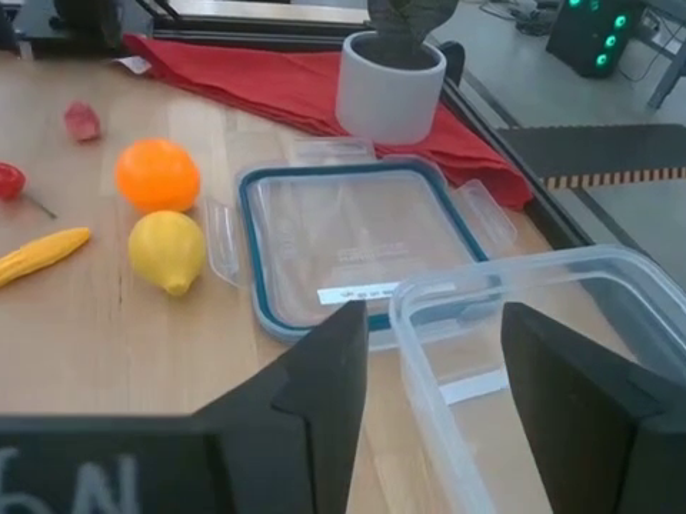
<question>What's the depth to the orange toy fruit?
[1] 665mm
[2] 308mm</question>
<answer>2</answer>
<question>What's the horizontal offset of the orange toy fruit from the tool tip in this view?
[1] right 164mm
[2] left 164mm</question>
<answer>2</answer>
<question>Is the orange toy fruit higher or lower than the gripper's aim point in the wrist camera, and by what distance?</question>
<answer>up 3mm</answer>
